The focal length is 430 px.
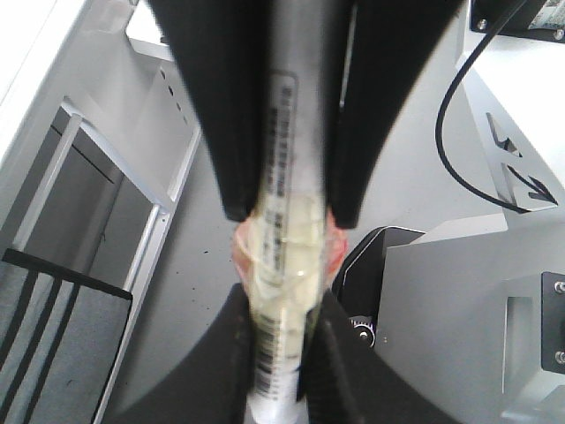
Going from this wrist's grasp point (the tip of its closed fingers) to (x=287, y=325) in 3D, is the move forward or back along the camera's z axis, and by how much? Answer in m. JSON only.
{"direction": "back", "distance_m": 0.026}

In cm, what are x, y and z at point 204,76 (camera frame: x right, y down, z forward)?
(-1.2, -1.8, 6.7)

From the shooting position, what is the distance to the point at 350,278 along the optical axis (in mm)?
930

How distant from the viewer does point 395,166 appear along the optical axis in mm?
1143

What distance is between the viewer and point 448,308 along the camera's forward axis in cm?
60.7

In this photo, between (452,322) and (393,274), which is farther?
(393,274)

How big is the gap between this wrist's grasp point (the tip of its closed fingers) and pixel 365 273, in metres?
0.832

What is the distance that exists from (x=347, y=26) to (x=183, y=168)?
674 mm

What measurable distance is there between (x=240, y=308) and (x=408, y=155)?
111.7cm

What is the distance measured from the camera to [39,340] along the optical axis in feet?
1.357

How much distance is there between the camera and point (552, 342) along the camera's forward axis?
0.288 metres

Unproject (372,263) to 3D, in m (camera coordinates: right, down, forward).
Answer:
(0.190, 0.146, 0.921)

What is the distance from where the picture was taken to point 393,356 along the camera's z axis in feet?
2.432

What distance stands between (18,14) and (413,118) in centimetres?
104.9

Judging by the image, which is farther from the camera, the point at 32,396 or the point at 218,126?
the point at 32,396

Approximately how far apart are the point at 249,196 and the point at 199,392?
1.35 inches

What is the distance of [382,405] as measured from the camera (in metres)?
0.066

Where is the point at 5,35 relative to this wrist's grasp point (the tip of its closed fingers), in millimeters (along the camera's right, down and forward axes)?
(-180, -136, 170)

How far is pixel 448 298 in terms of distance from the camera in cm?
61.2

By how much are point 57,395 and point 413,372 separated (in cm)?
47.8

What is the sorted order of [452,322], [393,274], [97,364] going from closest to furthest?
1. [97,364]
2. [452,322]
3. [393,274]

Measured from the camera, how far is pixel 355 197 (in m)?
0.080

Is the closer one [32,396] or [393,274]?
[32,396]

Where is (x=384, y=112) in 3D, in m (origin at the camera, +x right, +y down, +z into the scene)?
(0.016, -0.013, 0.068)

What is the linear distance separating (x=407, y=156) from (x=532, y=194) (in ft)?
2.345

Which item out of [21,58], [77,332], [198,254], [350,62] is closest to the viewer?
[350,62]

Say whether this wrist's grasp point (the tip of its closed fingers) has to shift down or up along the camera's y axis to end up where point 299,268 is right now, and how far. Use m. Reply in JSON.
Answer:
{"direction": "up", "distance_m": 0.019}
